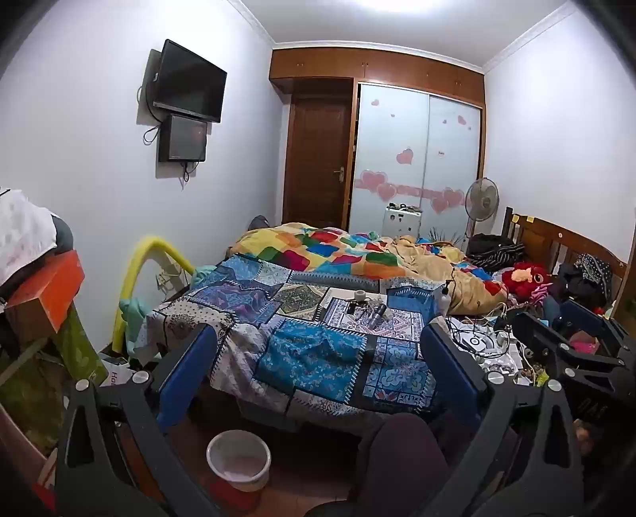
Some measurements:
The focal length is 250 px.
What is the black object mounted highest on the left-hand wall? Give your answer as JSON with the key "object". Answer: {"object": "television"}
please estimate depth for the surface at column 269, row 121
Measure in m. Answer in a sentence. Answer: The picture puts the surface at column 269, row 121 at a depth of 2.62 m.
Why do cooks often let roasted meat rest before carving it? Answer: Resting helps the meat hold on to more of its juices when it is cut.
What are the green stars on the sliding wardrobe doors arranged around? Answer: They're pink hearts, not green stars.
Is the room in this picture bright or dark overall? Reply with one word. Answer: Bright
